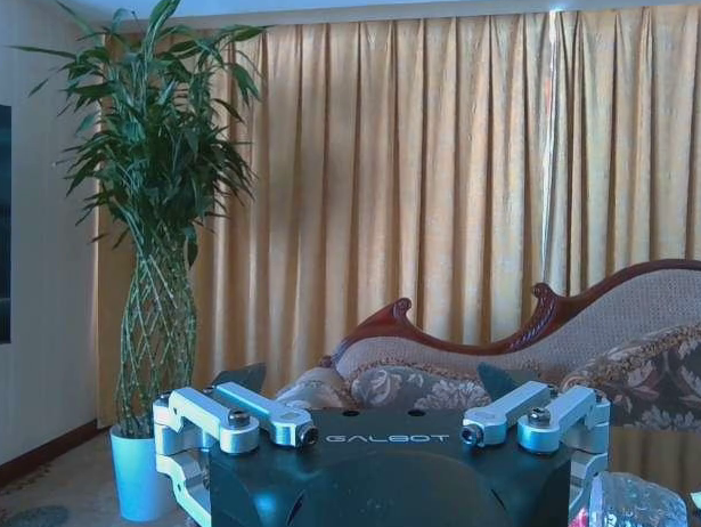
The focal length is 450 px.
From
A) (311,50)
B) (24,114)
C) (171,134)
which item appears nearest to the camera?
(171,134)

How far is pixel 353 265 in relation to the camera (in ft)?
8.131

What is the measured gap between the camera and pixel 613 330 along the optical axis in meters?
1.695

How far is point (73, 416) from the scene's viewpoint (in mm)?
2463

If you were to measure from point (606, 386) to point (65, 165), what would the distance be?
105.43 inches

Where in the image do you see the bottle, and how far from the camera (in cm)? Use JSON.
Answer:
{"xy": [634, 508], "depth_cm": 36.0}

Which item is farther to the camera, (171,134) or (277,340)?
(277,340)

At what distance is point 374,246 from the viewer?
2.436 meters

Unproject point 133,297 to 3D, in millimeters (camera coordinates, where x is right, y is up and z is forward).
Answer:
(-877, -136, 1809)

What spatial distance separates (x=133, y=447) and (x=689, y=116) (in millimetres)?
2987

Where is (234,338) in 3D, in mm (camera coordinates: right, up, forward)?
(-657, -422, 2531)

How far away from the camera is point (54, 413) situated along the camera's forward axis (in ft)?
7.640

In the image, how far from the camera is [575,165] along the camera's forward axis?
2305 millimetres

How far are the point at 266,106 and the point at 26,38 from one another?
113.9 centimetres

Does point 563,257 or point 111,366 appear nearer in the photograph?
point 563,257

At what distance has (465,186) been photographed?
7.768ft

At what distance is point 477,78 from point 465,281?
1.073 m

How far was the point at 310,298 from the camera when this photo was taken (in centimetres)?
250.8
